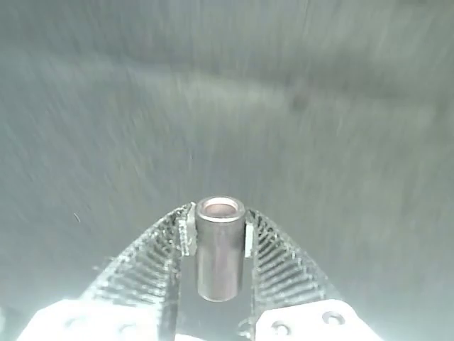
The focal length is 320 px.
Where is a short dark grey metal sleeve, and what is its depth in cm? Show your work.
Location: (215, 283)
Edge pixels: (196, 249), (244, 249)
Size in the image = 244 - 196 = 48 px
Real size: about 1.9 cm
Distance from the camera = focal length * real size / size in the image = 320 * 1.9 / 48 = 12.7 cm
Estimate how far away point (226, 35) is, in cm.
21.4
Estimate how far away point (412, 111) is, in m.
0.192
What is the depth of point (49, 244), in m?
0.300
